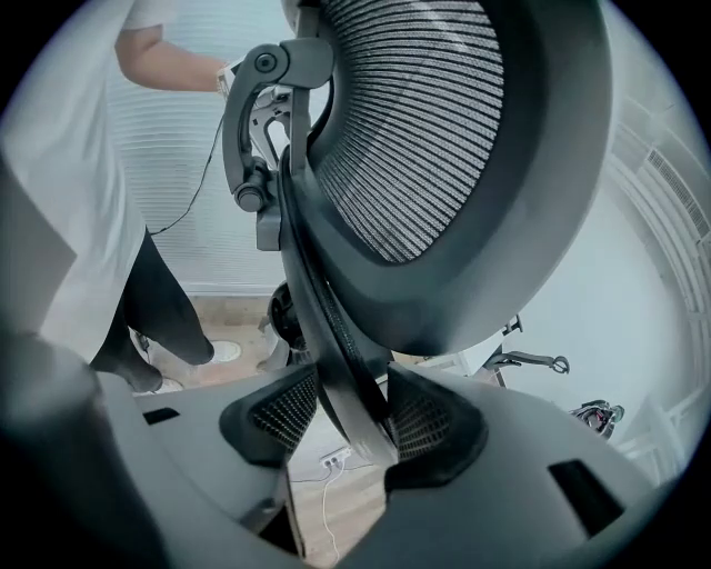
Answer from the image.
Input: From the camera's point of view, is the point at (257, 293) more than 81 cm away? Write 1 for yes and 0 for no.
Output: 1
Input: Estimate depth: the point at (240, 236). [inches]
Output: about 32.2 in
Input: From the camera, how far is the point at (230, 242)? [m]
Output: about 0.812 m
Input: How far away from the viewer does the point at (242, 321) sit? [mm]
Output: about 968 mm
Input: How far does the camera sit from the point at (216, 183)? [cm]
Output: about 59.0 cm
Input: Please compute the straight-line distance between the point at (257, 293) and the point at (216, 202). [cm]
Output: about 66.0 cm
